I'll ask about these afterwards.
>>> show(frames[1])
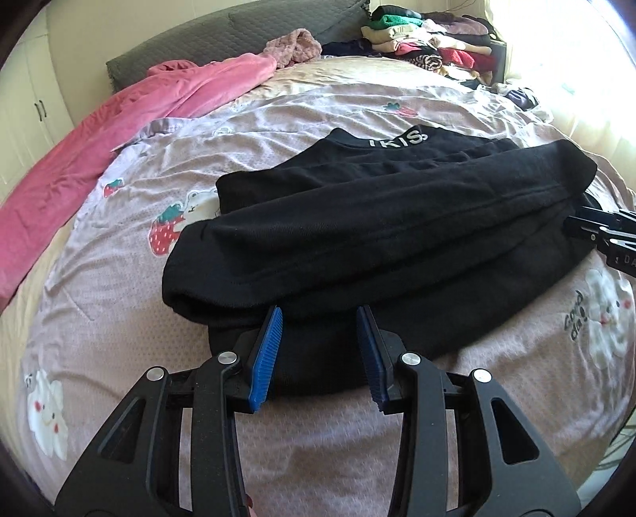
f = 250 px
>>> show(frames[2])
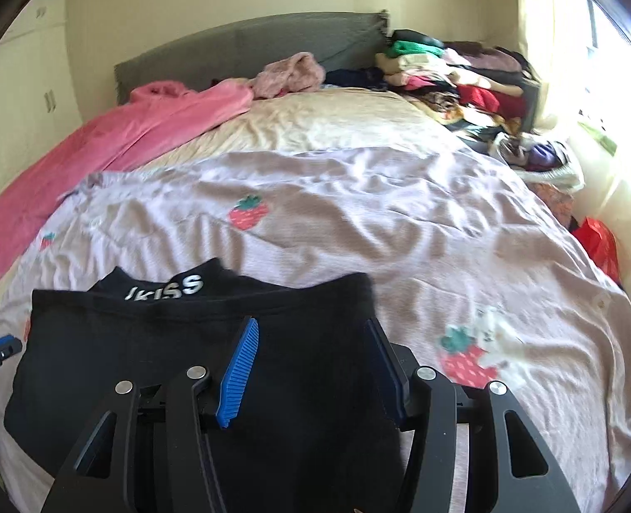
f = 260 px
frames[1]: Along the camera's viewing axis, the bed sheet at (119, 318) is 6 in out.
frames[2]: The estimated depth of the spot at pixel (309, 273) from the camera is 10 in.
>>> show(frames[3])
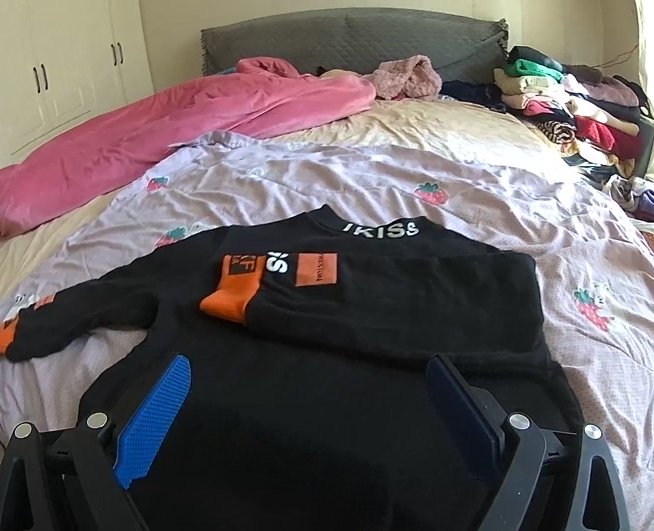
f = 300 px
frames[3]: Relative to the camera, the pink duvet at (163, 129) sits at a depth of 29 in.
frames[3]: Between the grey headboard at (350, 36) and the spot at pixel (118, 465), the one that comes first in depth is the spot at pixel (118, 465).
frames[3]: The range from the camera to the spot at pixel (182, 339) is 10 in.
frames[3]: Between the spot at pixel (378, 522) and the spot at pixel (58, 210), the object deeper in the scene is the spot at pixel (58, 210).
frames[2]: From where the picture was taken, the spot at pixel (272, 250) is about 11 in away.
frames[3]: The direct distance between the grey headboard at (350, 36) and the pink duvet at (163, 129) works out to 61 in.
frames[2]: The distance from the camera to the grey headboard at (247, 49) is 52 in.
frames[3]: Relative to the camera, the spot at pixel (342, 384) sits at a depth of 9 in.
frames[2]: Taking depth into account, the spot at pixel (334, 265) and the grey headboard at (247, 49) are 74 in apart.
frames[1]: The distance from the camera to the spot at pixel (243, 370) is 3 in.
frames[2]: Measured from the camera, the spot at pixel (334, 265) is 10 in away.
